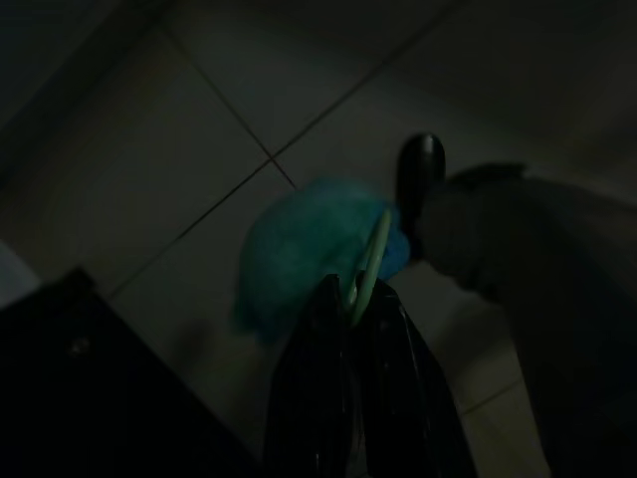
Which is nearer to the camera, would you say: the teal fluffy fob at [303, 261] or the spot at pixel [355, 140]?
Pretty sure it's the teal fluffy fob at [303, 261].
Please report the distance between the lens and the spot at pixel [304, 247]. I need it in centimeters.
Maybe 13 cm.
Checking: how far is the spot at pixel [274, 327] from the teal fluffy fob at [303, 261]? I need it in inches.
Just about 1 in.
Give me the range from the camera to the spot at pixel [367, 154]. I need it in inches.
It's roughly 23 in from the lens.
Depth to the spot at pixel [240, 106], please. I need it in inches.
Its depth is about 24 in.
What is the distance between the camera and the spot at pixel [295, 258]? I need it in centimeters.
It's 13 cm away.
